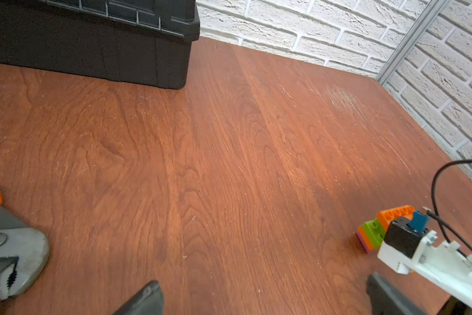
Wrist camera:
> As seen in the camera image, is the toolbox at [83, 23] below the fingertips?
No.
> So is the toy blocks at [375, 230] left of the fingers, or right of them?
Right, judging by the image.
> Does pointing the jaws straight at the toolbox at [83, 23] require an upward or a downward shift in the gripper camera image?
Move the hand up.
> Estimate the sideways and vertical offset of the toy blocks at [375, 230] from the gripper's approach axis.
Shift 14.8 centimetres to the right and 12.1 centimetres down.
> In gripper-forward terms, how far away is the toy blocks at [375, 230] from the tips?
That'd be 16.1 centimetres.
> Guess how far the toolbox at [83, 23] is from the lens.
It's about 27.4 centimetres away.
